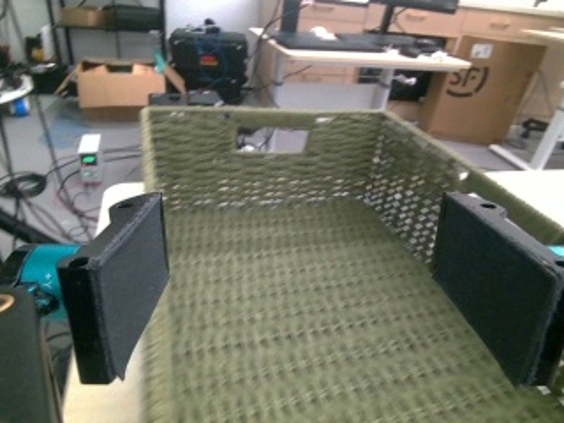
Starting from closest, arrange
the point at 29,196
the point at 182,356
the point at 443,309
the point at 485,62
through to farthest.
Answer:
1. the point at 182,356
2. the point at 443,309
3. the point at 29,196
4. the point at 485,62

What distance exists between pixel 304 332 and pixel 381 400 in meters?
0.071

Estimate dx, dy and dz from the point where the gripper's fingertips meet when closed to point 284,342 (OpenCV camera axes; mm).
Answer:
(-3, 89, 168)

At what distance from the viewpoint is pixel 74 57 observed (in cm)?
280.2

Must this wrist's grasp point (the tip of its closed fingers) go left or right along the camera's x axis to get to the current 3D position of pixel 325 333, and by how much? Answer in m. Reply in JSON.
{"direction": "right", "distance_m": 0.028}

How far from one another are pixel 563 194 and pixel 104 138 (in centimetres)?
212.7

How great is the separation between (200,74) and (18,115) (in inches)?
46.10

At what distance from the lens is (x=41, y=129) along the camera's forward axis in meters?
2.132

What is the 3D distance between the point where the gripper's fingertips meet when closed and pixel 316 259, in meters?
0.257

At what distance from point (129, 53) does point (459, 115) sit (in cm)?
242.3

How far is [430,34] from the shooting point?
8.738ft

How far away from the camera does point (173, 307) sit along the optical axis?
0.982 ft

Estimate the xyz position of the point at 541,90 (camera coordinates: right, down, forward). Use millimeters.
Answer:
(1724, -802, 2592)

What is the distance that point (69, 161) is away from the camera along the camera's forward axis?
1.847 m

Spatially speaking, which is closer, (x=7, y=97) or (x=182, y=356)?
(x=182, y=356)

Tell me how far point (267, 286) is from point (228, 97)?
2647mm

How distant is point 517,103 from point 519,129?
379 millimetres

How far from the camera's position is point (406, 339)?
0.967 ft

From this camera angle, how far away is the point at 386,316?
1.031 ft

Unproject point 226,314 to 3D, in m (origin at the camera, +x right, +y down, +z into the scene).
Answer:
(-0.044, 0.081, 0.299)

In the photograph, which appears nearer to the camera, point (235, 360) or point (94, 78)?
point (235, 360)

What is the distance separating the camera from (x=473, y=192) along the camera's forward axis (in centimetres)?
31.2

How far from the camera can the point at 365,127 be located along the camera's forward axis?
1.407 feet

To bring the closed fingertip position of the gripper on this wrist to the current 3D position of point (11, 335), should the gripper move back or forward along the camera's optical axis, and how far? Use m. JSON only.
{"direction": "back", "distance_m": 0.059}

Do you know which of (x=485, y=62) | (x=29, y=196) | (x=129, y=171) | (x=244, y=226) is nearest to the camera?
(x=244, y=226)

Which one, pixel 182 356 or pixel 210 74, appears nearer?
pixel 182 356

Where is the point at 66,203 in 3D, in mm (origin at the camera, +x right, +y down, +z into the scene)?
(-904, -33, 1557)
